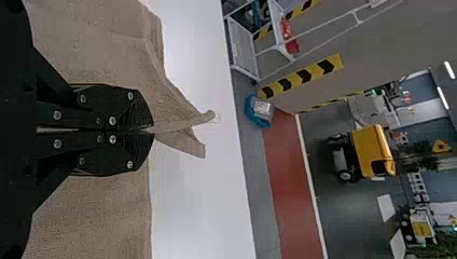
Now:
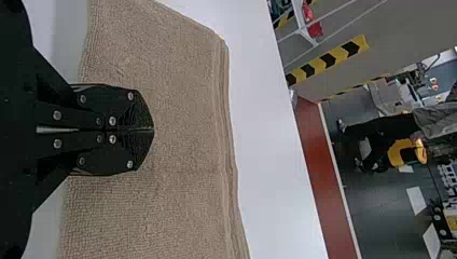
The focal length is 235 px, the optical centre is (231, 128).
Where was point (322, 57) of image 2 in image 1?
[299, 73]
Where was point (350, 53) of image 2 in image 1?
[326, 71]
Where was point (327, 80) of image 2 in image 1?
[303, 94]
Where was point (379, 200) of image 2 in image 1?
[351, 209]
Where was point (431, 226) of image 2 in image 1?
[398, 231]
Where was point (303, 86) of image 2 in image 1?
[280, 99]
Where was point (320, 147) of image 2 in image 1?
[295, 158]
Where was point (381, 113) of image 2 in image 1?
[357, 124]
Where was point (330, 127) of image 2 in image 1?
[306, 139]
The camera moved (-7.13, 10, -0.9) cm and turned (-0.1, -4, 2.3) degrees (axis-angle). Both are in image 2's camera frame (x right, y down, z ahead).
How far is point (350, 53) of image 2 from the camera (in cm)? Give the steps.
Match in image 1: (326, 71)
Lens distortion: small
Without the rotation = (326, 71) rotated by (0.1, 4, -2.3) degrees = (343, 65)
Parallax in y = 65 - 53 = 12 px
Pixels from centre = 65 - 128 = -63 px
Depth = (focal length × move down - pixels from centre × move ahead) / parallax = (235 × 10 - (-63) × (-0.9)) / 12 = (2350 - 56.7) / 12 = 2293.3 / 12 = 191.1 cm
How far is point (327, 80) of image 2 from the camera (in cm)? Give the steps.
Match in image 1: (303, 94)
Lens distortion: small
Without the rotation = (303, 94) rotated by (0.1, 4, -2.3) degrees = (320, 89)
Parallax in y = 89 - 80 = 9 px, too small to triangulate
Estimated depth ≈ 227.9 cm
